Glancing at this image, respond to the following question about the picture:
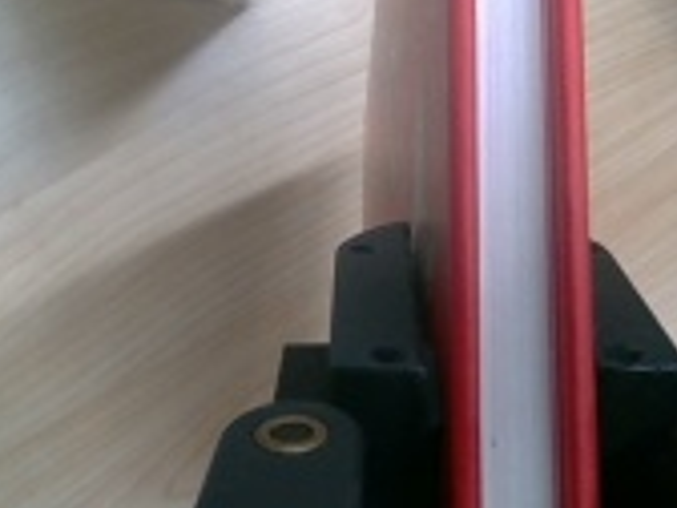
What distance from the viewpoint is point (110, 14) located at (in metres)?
0.329

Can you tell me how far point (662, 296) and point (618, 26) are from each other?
13.2 cm

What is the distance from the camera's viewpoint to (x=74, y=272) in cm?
31.5

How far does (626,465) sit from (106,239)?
10.46 inches

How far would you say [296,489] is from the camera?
6.7 centimetres

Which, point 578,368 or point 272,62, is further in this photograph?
point 272,62

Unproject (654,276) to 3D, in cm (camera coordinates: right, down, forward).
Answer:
(15.3, 1.1, 41.4)

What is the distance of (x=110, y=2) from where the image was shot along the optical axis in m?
0.330

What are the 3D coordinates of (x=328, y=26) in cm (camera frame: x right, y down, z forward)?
(-0.4, -9.3, 36.2)

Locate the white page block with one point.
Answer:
(513, 207)

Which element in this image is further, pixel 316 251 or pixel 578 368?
pixel 316 251

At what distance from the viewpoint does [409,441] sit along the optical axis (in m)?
0.080

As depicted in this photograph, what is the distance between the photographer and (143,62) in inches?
13.05

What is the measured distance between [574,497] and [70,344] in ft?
0.873

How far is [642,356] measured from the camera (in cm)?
7.9

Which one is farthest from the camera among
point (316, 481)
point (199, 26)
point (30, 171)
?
point (199, 26)

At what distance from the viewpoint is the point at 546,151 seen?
7.7 cm
